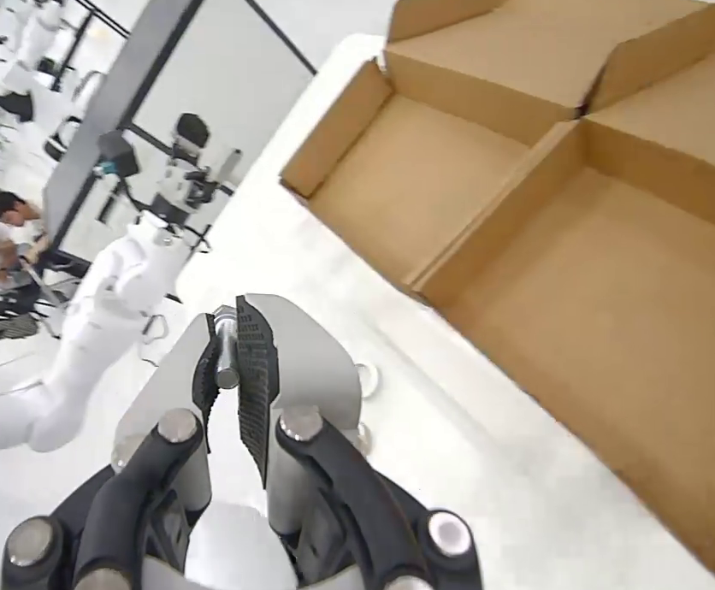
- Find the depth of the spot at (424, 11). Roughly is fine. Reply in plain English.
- Roughly 25 inches from the viewpoint.
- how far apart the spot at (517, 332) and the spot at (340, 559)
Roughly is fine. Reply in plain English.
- That's roughly 16 inches.
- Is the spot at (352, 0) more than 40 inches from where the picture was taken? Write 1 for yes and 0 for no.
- 1
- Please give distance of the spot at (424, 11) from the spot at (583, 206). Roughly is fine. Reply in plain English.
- They're about 15 inches apart.
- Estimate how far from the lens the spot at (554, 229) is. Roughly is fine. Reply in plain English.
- It's 18 inches away.
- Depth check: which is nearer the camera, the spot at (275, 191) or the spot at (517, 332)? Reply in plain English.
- Pretty sure it's the spot at (517, 332).
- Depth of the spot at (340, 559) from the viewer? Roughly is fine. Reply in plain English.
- I'd say 3 inches.
